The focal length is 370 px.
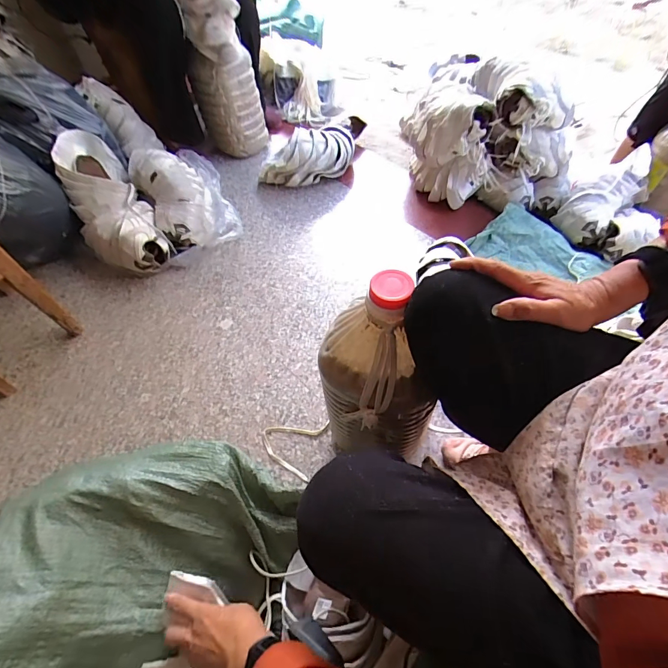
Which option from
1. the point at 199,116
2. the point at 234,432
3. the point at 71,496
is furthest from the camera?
the point at 199,116

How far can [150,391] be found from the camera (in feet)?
2.89

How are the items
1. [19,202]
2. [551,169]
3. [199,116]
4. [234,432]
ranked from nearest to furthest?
1. [234,432]
2. [19,202]
3. [551,169]
4. [199,116]

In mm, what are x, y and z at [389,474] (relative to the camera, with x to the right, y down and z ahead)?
(55, 136, 350)

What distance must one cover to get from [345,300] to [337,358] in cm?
51.2

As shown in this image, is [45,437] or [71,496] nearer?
[71,496]

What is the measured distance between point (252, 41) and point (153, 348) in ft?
3.46

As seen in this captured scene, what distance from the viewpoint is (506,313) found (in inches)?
14.29

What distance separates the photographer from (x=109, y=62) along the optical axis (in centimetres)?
152.1

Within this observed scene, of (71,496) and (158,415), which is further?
(158,415)

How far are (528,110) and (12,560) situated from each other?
1.45 metres

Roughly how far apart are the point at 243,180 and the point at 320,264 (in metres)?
0.53

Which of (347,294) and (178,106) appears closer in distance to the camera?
(347,294)

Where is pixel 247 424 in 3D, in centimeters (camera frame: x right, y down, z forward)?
(-18.2, 19.7, 81.1)

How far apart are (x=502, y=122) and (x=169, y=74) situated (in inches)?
43.51

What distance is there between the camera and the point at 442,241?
0.97 m

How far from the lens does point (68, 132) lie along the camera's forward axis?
3.630ft

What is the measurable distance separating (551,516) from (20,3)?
206.5 cm

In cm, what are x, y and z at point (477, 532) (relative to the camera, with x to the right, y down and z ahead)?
(12.8, 17.6, 31.3)

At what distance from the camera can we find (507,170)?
122.5cm

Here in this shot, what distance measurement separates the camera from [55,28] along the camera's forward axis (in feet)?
4.84

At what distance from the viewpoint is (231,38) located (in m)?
1.20

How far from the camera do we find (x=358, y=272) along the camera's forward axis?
108.9 centimetres
